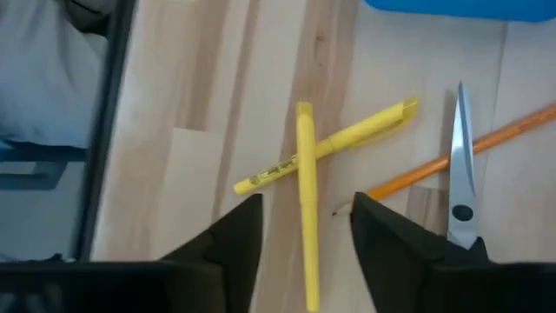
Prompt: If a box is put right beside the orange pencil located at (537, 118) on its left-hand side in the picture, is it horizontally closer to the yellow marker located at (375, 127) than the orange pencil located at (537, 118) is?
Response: yes

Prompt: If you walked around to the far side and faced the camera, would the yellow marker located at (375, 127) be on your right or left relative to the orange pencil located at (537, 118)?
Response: right

